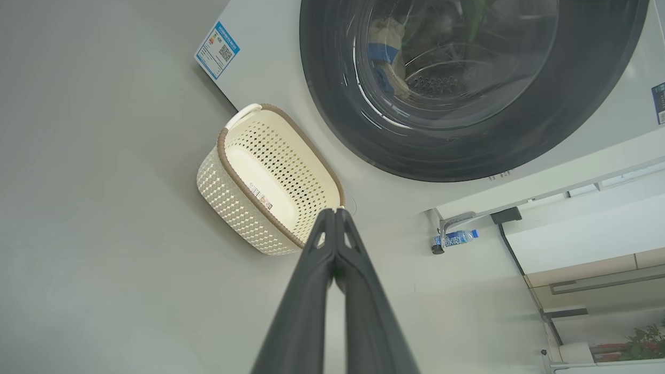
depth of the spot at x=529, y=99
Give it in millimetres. It's about 428 millimetres away.
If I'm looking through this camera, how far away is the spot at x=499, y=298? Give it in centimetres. I'd estimate 215.4 centimetres.
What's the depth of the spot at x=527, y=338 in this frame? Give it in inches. About 97.9 inches.
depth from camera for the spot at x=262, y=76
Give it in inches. The camera is 22.8 inches from the spot at x=262, y=76.
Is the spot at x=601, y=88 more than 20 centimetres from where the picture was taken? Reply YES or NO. YES
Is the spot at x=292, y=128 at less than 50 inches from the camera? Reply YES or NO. YES
